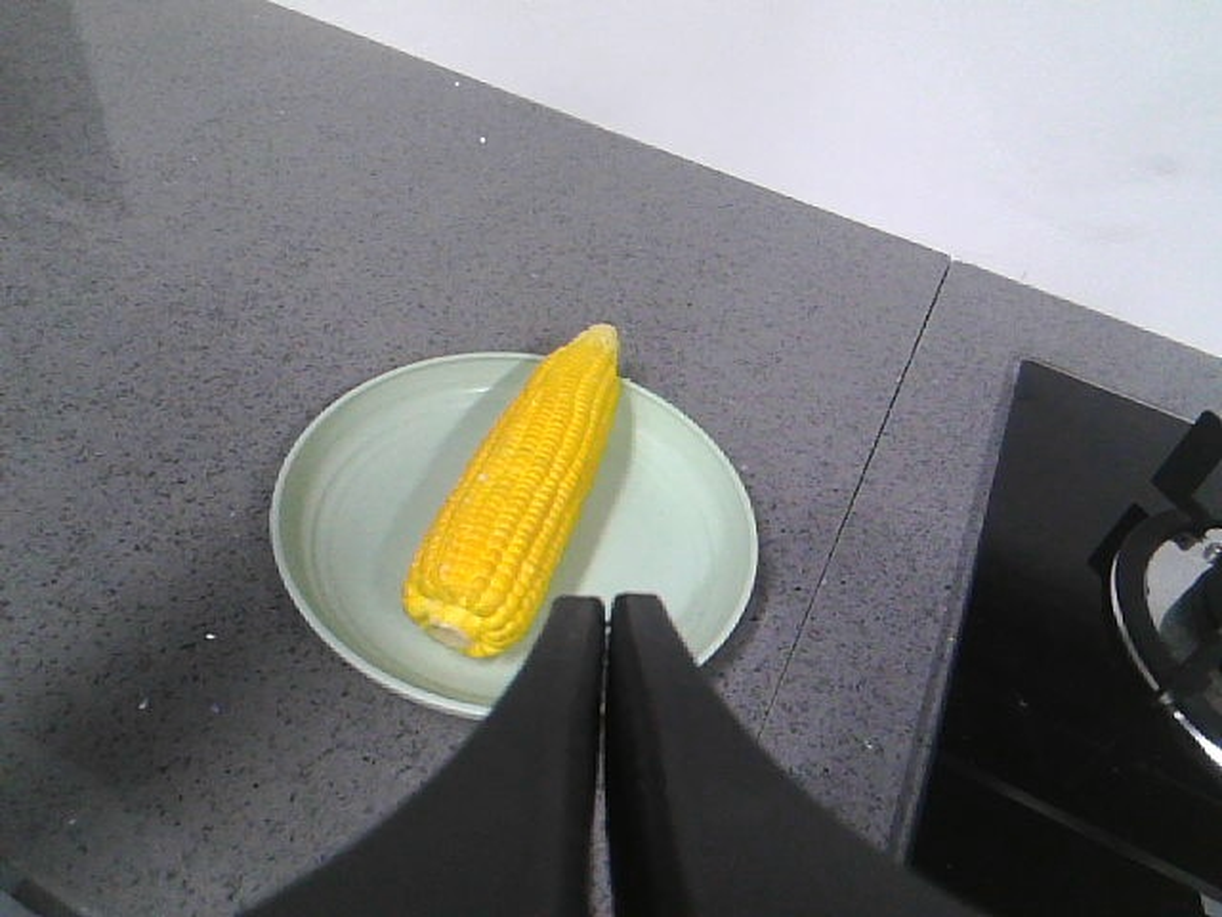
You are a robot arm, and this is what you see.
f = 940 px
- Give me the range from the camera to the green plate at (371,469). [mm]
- 405 millimeters
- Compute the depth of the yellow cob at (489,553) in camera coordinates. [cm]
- 34 centimeters
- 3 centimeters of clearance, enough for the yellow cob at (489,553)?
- no
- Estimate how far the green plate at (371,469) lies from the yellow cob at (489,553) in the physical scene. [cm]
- 9 centimeters
